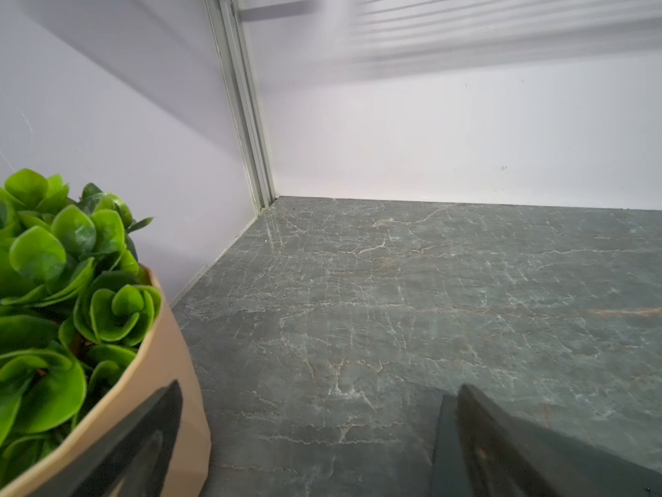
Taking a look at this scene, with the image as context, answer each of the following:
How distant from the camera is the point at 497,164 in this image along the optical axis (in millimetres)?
420

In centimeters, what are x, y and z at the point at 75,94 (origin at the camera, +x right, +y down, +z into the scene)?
(-24.2, -13.6, 24.5)

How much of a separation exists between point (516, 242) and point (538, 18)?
0.242 metres

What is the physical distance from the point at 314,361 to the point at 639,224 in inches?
16.02

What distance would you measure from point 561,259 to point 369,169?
0.899ft

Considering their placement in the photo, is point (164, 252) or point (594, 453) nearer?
point (594, 453)

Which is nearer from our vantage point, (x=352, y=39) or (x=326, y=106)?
(x=352, y=39)

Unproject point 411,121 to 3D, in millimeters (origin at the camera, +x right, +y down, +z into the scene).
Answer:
(117, -176, 422)

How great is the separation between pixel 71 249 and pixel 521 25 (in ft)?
1.562

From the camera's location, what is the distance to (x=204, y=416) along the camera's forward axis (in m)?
0.174

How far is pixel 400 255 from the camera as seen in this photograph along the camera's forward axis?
34.7 centimetres

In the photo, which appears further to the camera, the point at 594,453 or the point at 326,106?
the point at 326,106

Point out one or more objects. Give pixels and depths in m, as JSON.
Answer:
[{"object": "potted plant", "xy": [17, 301], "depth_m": 0.090}]

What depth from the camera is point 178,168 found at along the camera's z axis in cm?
35.9

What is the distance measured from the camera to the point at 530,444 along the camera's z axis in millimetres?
72

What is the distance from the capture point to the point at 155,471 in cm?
8.0

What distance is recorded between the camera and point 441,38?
0.367 metres

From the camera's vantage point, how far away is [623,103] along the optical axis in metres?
0.354
